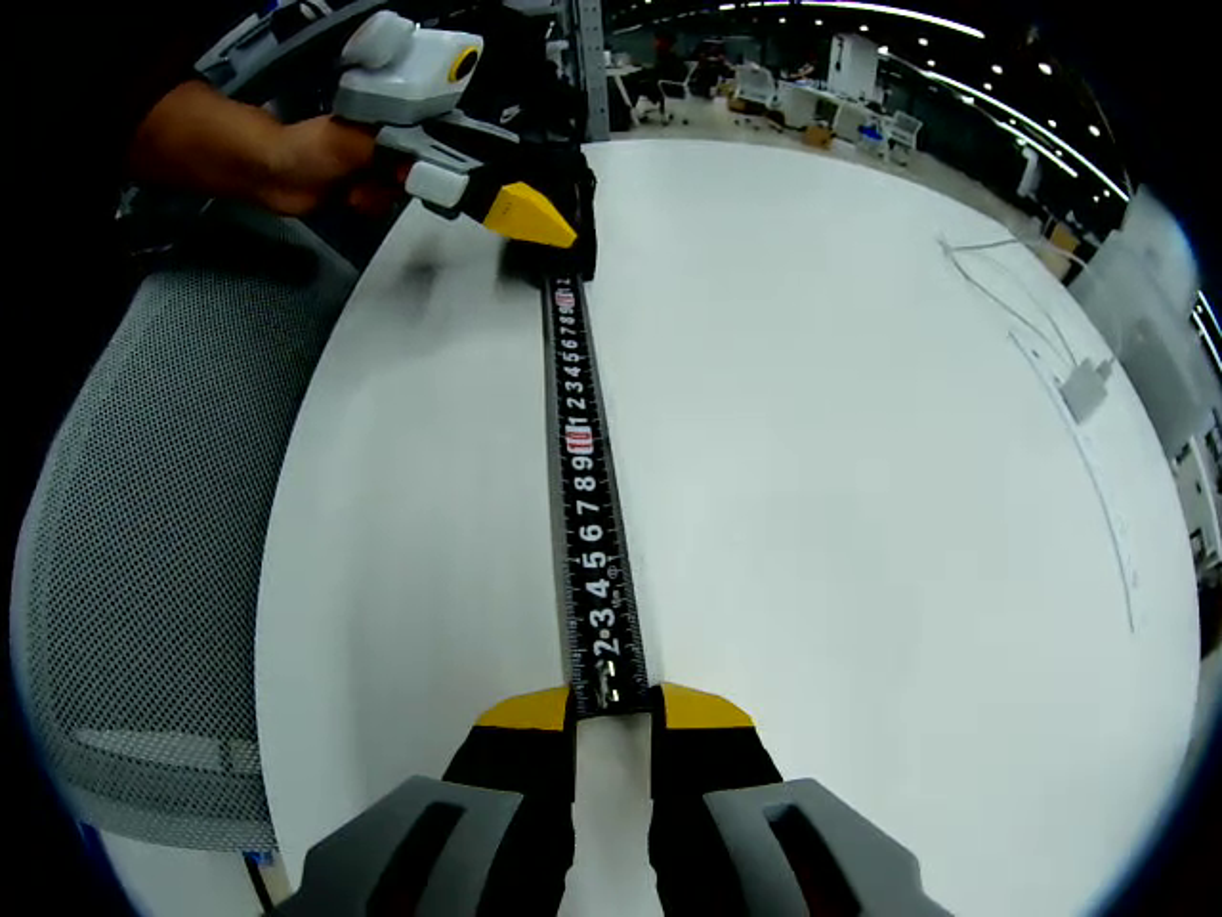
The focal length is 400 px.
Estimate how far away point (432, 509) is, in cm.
16.1
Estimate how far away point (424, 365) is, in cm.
20.1
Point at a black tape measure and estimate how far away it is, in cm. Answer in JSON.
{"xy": [608, 679], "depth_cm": 10.7}
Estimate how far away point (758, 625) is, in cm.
13.3
